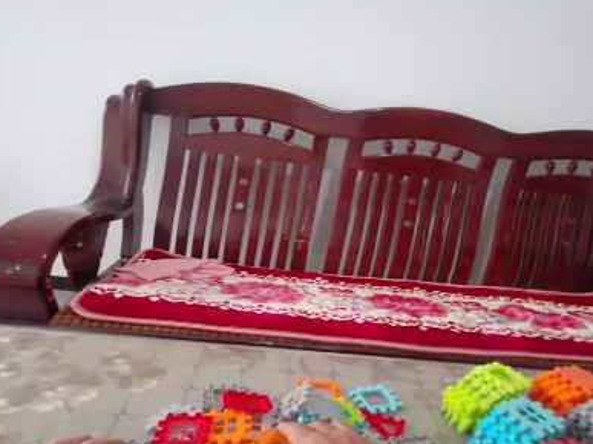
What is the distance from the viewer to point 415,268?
4.716 ft

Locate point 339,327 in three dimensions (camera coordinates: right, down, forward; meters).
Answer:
(0.089, 0.290, 0.964)

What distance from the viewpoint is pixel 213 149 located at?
139.1 centimetres

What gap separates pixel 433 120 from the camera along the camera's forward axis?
4.654ft

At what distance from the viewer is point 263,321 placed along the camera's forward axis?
0.954 metres

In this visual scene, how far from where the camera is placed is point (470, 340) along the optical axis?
969 millimetres

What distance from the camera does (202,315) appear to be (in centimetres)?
95.8

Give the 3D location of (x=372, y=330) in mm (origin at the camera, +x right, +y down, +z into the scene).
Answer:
(158, 302, 971)

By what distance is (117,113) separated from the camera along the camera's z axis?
1.327 m

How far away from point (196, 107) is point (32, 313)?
792mm

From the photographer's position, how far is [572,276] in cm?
149.0

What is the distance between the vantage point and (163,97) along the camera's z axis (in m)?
1.321

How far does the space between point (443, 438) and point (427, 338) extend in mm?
483

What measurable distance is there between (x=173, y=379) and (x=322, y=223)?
938 millimetres

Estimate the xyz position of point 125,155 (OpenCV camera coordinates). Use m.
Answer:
(-0.457, -0.231, 1.349)
